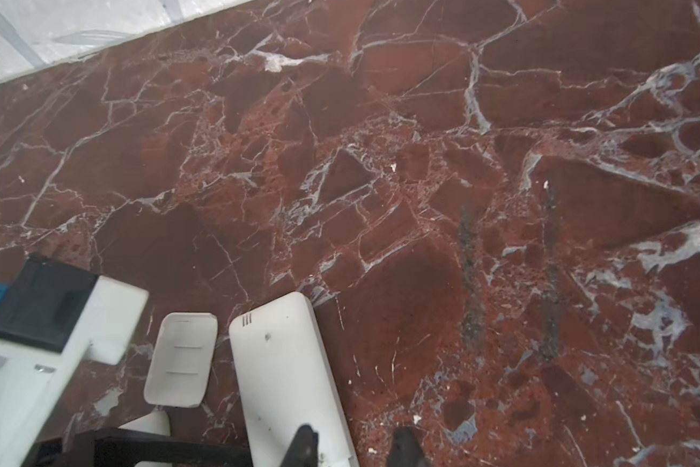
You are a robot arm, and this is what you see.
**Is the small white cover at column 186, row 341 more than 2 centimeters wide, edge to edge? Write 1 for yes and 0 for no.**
1

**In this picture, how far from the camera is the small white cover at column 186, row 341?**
approximately 24.6 centimeters

